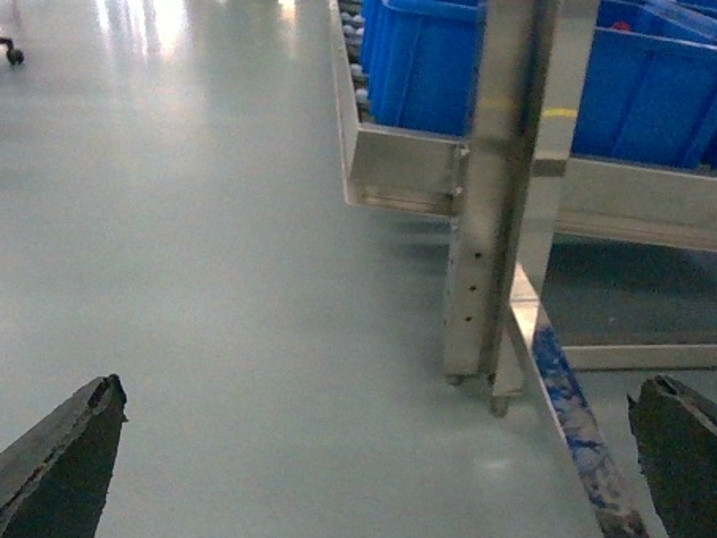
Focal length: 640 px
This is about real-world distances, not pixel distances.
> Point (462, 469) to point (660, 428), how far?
About 765 millimeters.
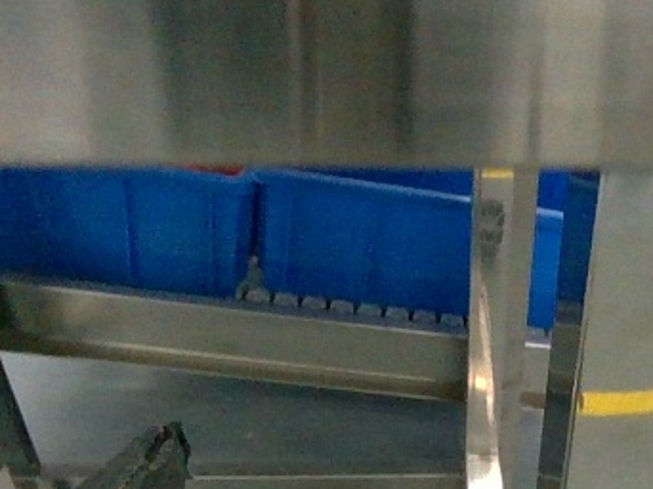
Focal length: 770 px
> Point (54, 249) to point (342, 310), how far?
About 359 millimeters.
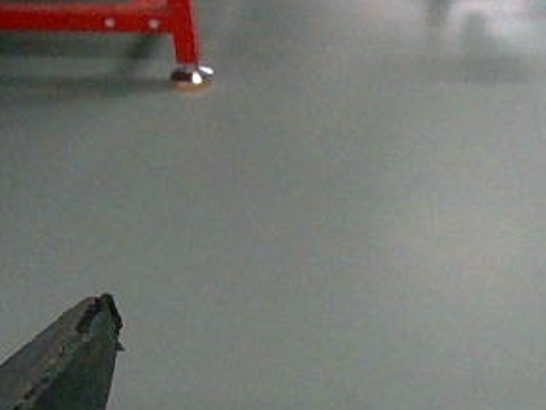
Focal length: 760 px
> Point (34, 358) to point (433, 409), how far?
About 773 millimeters.
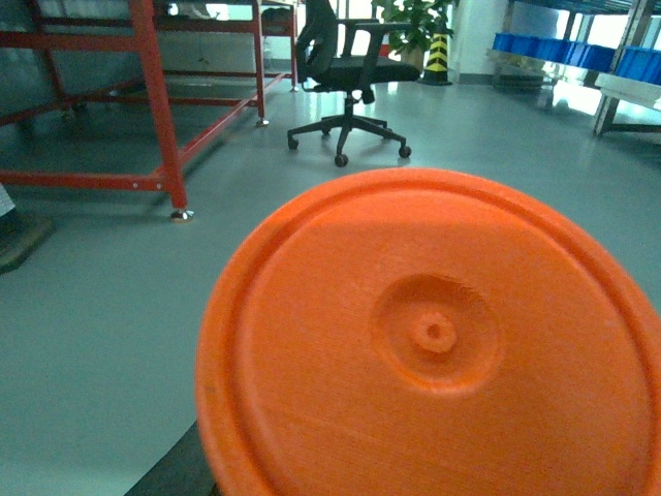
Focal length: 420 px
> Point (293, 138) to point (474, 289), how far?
About 2240 millimeters.
